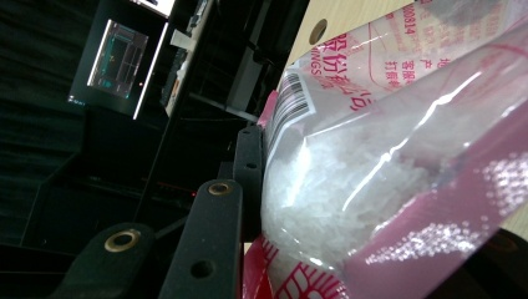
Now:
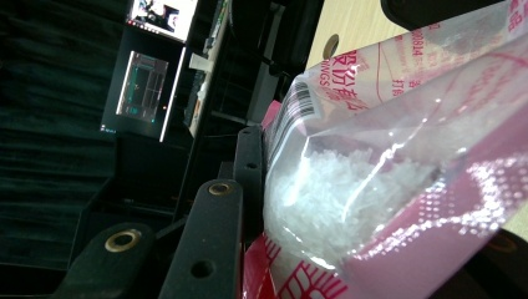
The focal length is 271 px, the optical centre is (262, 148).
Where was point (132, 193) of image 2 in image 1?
[99, 171]
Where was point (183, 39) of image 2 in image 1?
[166, 14]
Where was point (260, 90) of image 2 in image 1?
[243, 76]
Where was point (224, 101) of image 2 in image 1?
[204, 84]
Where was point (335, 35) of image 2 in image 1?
[323, 20]
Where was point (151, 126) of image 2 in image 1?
[125, 102]
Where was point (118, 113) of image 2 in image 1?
[90, 85]
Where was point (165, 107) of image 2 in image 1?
[141, 84]
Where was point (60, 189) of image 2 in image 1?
[18, 161]
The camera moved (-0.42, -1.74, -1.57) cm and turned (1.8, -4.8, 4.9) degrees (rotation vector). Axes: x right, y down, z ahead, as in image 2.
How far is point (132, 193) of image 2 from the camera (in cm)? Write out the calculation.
In image 1: (99, 171)
Lens distortion: small
Corrected for the turn = (99, 171) rotated by (-1.8, 4.8, -4.9) degrees = (131, 191)
Shift in y = 191 − 193 = -2 px, too small to triangulate
Depth ≈ 175.9 cm
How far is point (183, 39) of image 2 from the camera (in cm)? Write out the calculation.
In image 1: (166, 14)
Lens distortion: small
Corrected for the turn = (166, 14) rotated by (-1.8, 4.8, -4.9) degrees = (182, 35)
Shift in y = 35 − 39 = -4 px, too small to triangulate
Depth ≈ 154.6 cm
